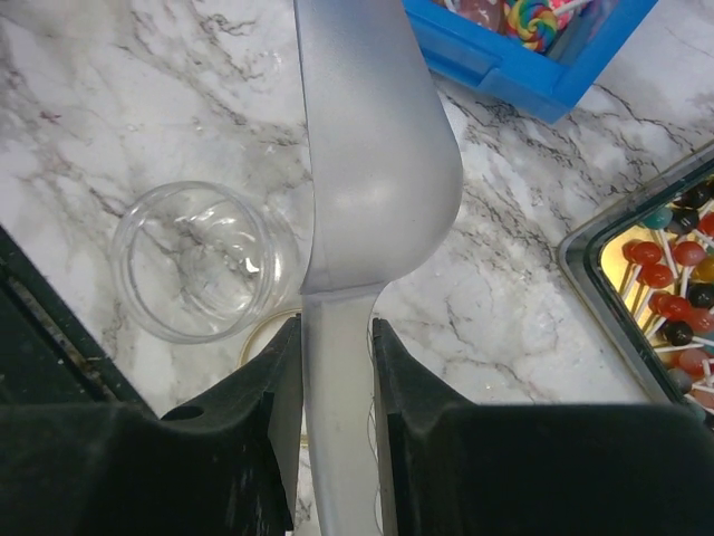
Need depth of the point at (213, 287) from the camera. 27.9cm.
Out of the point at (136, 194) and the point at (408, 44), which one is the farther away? The point at (136, 194).
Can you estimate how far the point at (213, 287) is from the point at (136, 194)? 7.9cm.
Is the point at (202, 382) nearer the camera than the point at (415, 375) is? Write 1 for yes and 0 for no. 0
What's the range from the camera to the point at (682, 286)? 23.8cm.
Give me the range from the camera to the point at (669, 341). 23.9cm.
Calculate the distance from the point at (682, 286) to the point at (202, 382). 29.2cm.
